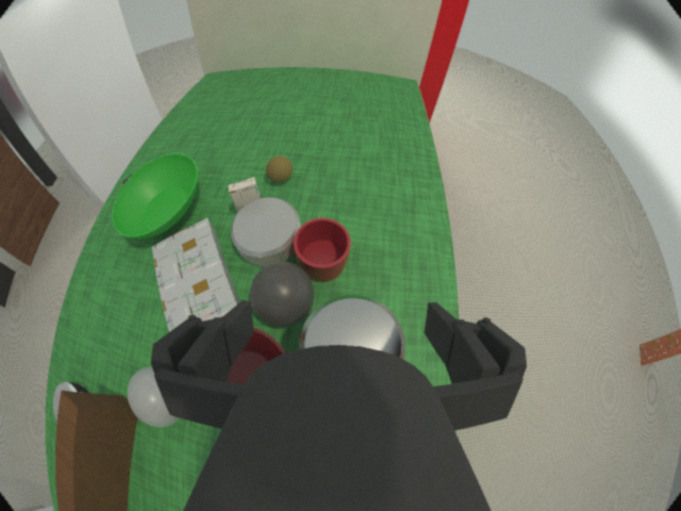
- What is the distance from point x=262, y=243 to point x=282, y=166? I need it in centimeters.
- 12.2 centimetres
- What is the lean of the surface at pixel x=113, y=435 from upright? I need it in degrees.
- 0°
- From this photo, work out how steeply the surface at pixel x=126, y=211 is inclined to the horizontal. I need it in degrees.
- 52°
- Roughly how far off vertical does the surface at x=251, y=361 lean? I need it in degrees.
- 90°
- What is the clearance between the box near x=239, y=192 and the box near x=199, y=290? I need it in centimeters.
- 4.0 centimetres
